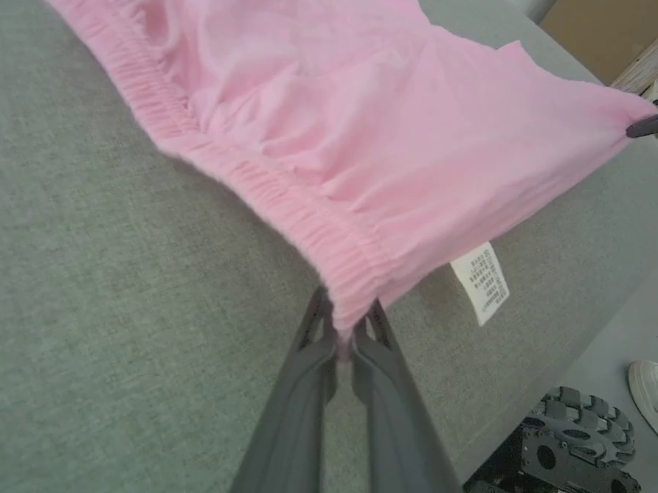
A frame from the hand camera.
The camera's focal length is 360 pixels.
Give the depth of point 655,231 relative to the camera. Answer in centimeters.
27.1 cm
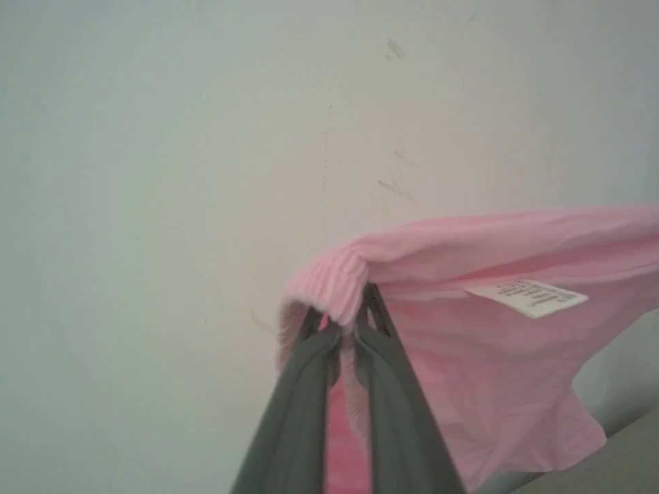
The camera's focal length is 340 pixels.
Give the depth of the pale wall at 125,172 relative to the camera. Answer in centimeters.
21.3 cm
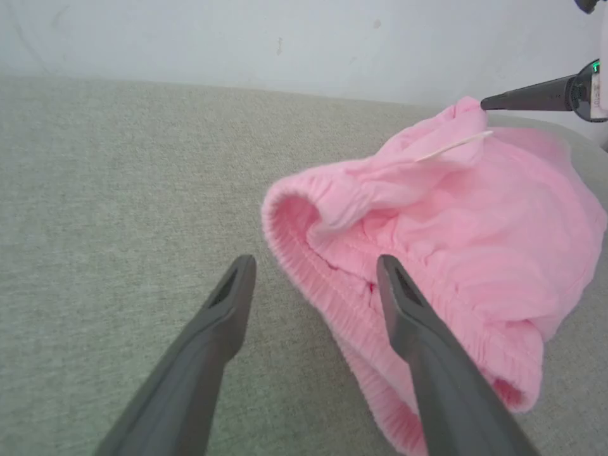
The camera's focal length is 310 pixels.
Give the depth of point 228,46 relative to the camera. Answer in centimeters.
37.2 cm
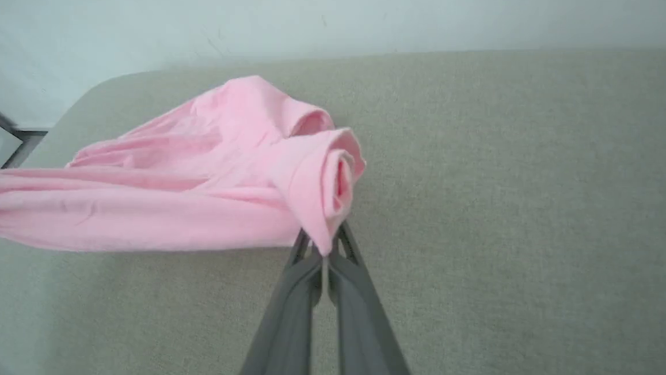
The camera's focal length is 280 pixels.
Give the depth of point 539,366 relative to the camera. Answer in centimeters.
17.5 cm
